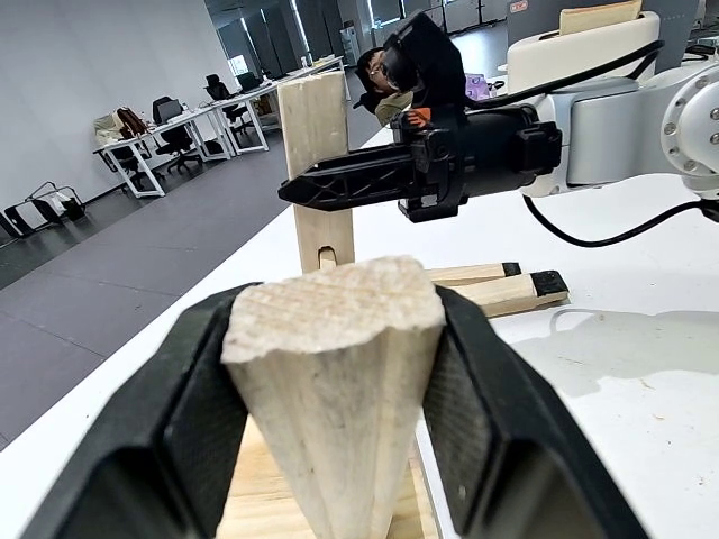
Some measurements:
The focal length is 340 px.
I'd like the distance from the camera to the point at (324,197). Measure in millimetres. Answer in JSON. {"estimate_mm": 198}
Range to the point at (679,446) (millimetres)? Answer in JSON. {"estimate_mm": 208}
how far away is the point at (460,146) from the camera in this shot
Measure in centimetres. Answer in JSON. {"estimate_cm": 20.2}
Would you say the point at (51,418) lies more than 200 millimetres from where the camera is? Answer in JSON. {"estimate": true}
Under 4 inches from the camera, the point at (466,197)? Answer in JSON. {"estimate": false}
